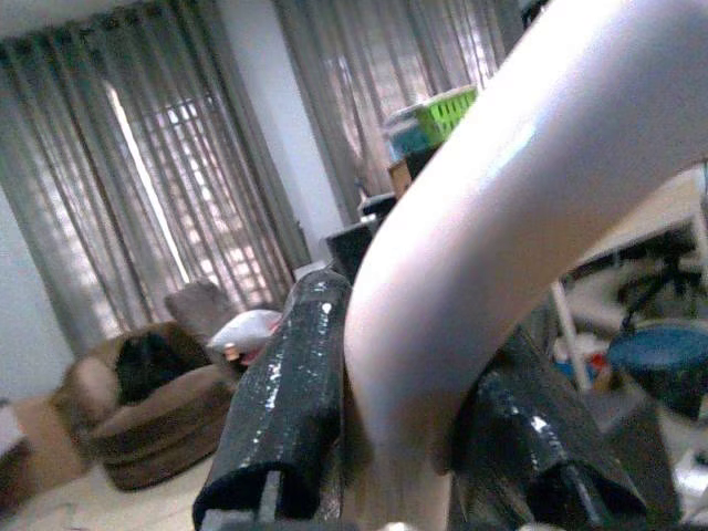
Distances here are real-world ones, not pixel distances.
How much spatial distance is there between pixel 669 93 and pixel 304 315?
0.07 m

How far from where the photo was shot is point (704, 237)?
1151 millimetres

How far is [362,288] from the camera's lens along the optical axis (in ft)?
0.21

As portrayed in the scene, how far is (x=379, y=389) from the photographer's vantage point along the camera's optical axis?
0.210ft

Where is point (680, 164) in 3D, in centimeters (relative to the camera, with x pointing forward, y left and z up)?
(7.6, -5.6, 1.6)

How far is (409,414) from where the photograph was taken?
0.07m

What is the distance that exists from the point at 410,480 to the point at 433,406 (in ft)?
0.04

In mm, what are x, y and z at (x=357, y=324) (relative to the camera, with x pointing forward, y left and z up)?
(63, -1, -9)

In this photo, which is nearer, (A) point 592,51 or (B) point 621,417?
(A) point 592,51

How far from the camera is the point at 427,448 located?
0.07 metres

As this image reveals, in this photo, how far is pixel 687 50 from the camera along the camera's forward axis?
2.64 inches

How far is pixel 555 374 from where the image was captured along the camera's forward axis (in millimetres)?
65

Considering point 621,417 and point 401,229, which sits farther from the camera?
point 621,417

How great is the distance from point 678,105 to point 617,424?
0.98 metres

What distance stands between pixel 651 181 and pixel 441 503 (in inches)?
2.58

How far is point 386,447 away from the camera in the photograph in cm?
6.7

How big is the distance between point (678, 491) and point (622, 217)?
1187 mm

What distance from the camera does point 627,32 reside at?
0.07 meters

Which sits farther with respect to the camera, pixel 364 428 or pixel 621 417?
pixel 621 417

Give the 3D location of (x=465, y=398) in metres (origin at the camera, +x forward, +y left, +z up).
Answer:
(0.065, -0.016, -0.020)
